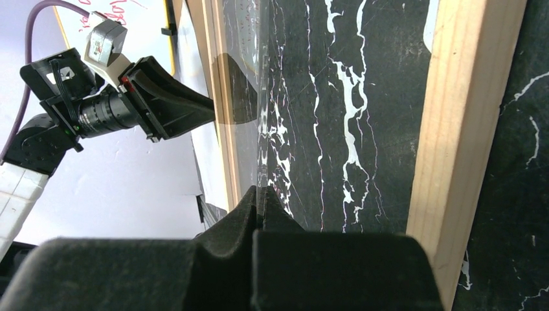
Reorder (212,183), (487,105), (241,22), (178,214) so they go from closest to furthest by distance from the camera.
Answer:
(487,105)
(241,22)
(212,183)
(178,214)

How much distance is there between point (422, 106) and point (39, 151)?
45.6cm

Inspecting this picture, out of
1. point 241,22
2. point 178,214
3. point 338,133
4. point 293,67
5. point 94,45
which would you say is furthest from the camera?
point 178,214

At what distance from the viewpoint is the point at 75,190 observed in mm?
774

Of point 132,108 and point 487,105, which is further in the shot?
point 132,108

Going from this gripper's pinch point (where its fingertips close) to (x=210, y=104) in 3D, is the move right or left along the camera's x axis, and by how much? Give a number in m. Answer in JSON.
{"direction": "left", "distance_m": 0.085}

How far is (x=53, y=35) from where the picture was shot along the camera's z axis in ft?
2.254

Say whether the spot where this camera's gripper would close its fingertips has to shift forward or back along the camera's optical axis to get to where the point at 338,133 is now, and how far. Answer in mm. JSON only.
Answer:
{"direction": "forward", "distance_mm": 33}

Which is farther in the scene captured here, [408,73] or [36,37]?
[36,37]

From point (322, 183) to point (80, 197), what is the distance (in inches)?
32.26

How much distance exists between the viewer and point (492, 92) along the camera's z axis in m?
0.091

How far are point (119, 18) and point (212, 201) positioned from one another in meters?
0.472

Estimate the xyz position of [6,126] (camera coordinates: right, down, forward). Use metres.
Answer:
(-0.668, -0.079, 0.691)

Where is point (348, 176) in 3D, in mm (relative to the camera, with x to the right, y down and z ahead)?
(47, 12, 181)

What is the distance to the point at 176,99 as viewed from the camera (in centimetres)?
37.4

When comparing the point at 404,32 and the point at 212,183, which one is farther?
the point at 212,183

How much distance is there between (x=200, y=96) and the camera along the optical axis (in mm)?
400

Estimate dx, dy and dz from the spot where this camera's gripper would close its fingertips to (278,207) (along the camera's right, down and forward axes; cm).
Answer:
(0.9, 0.1, -4.0)

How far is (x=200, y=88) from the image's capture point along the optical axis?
538 millimetres

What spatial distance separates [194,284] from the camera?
0.035 meters

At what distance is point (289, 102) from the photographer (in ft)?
0.767

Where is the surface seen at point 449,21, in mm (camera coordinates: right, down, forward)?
(55, -43, 87)

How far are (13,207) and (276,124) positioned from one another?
40.3 cm

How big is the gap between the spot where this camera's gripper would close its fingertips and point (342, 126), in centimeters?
6.9

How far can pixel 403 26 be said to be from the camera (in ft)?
0.408

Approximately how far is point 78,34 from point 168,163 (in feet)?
1.312
